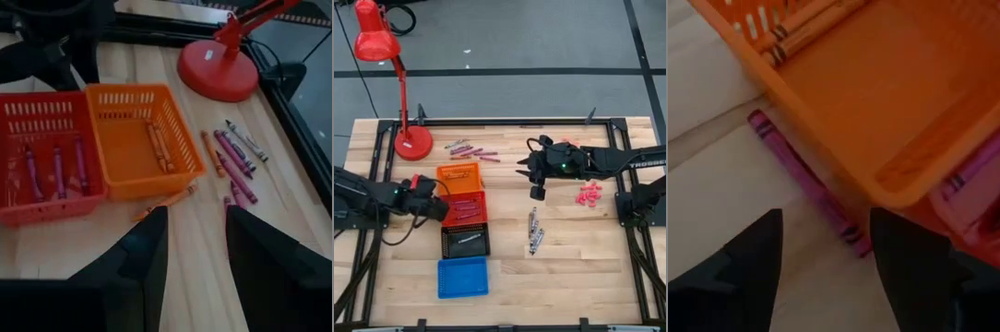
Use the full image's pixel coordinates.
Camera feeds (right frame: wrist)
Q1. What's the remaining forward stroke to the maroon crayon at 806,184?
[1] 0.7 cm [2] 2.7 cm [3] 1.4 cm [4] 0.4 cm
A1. 2

